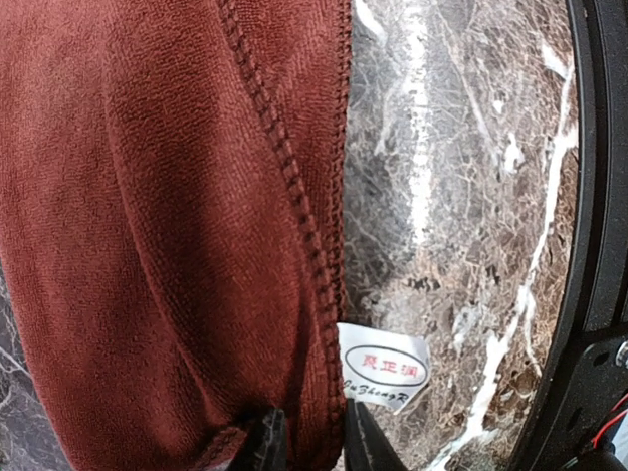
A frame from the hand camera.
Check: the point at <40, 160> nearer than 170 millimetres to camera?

yep

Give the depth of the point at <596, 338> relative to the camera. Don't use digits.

one hundred thirteen millimetres

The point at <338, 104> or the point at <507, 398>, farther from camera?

the point at <507, 398>

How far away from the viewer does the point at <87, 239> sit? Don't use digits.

ninety-four millimetres

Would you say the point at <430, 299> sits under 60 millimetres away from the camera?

nope

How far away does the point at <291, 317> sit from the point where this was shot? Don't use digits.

ninety-six millimetres

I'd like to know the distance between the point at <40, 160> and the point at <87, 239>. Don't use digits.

thirty-three millimetres

